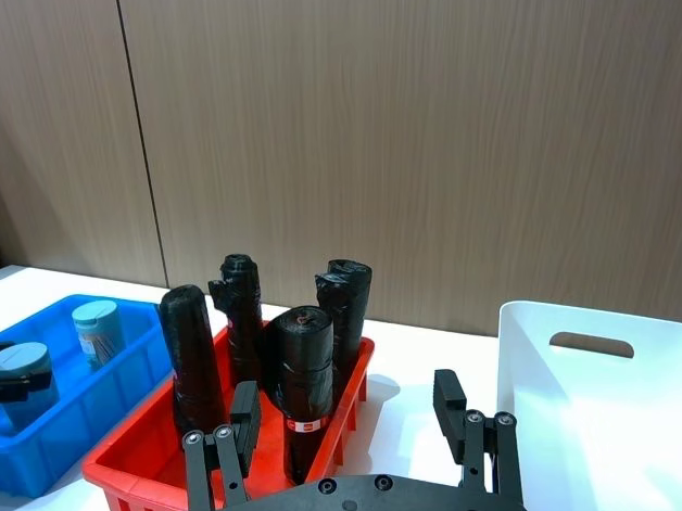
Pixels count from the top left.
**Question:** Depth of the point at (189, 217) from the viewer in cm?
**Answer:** 69.9

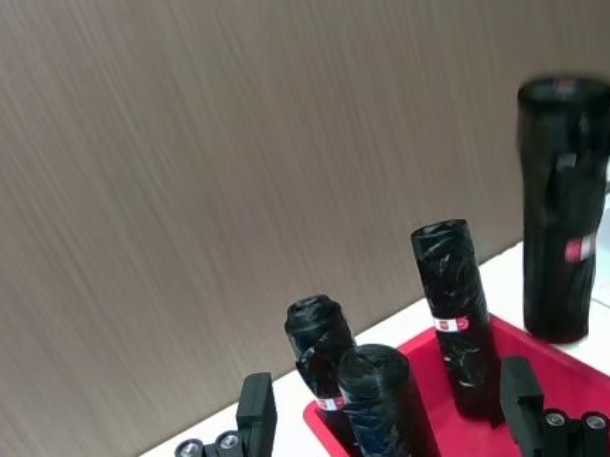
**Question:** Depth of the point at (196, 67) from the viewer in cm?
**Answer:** 51.9

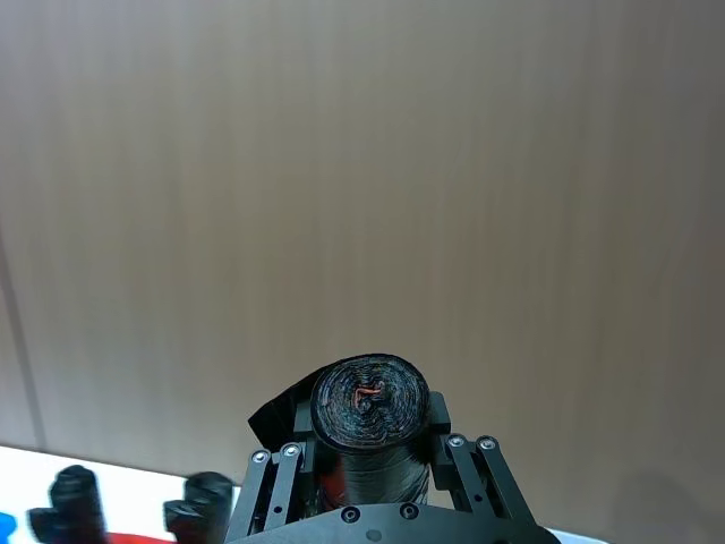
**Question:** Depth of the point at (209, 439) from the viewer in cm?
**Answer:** 58.6

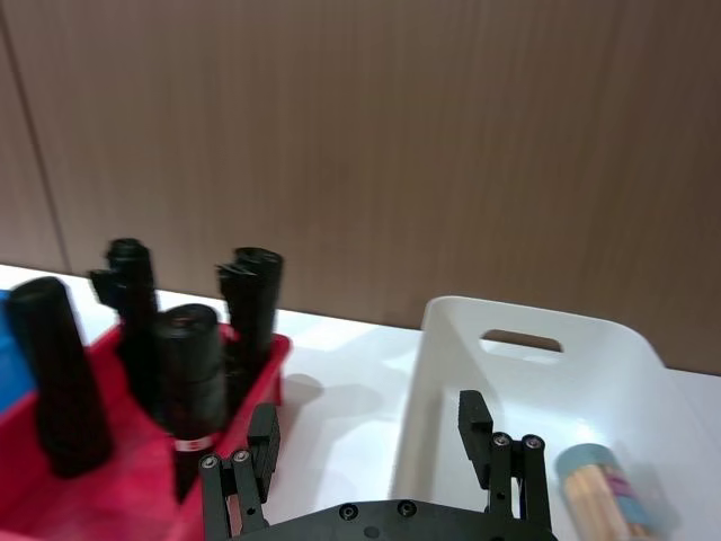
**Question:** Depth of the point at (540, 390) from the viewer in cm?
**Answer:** 45.7

